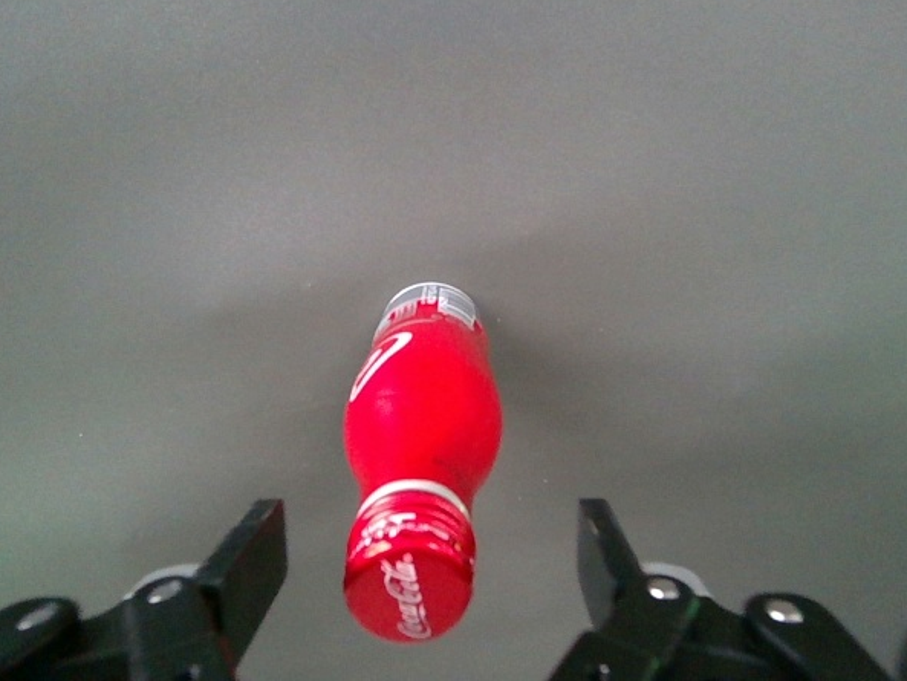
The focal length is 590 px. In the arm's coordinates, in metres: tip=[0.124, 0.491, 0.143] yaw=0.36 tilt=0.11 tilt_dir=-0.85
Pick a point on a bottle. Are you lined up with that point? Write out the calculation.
Bottle: pixel (421, 412)
Where the gripper would land: (424, 517)
Offset right in the image ≈ 0.000 m
Offset up in the image ≈ 0.022 m
Image right, in the arm's axes = (cos(yaw), sin(yaw)) = (cos(0.36), sin(0.36)) = (0.936, 0.352)
Image up, in the arm's axes = (-sin(yaw), cos(yaw)) = (-0.352, 0.936)
Move = offset right * image right + offset up * image up = 0.000 * (0.936, 0.352) + 0.022 * (-0.352, 0.936) = (-0.008, 0.021) m
New position = tip + move = (0.124, 0.491) + (-0.008, 0.021) = (0.116, 0.512) m
Distance to move = sqrt((-0.008)^2 + 0.021^2) = 0.022 m
Lined up (within 0.02 m)? 0.022 >= 0.02, so no
